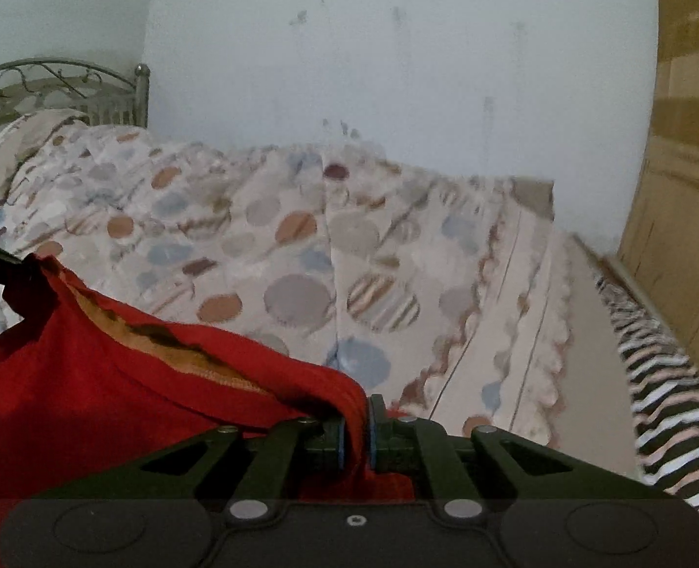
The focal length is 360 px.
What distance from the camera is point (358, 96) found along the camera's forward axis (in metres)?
1.275

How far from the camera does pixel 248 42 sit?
131.0 cm

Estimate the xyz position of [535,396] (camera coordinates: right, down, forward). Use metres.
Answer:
(0.166, 0.097, 0.284)

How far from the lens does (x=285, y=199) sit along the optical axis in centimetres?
53.3

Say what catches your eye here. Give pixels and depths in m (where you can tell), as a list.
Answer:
- metal headboard (59, 92)
- red garment (107, 384)
- black-and-white striped cloth (666, 409): 0.298 m
- white wall (401, 77): 1.190 m

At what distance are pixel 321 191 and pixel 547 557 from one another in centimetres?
55.2

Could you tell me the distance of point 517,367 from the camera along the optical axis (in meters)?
0.318

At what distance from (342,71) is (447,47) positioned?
0.408m

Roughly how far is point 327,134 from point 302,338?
121.9 centimetres

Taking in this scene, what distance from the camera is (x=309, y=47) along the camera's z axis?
1.246 meters

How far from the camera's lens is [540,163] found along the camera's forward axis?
112.8 centimetres

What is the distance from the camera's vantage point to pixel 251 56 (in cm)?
133.4

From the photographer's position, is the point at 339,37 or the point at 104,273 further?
the point at 339,37

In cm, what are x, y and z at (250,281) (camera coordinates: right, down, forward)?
(-11.1, -0.4, 39.9)

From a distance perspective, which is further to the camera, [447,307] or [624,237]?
[624,237]

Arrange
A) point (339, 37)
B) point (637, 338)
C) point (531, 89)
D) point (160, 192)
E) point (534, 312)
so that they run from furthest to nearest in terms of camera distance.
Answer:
point (339, 37), point (531, 89), point (160, 192), point (637, 338), point (534, 312)

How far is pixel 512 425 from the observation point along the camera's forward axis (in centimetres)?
25.7

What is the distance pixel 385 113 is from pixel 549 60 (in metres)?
0.652
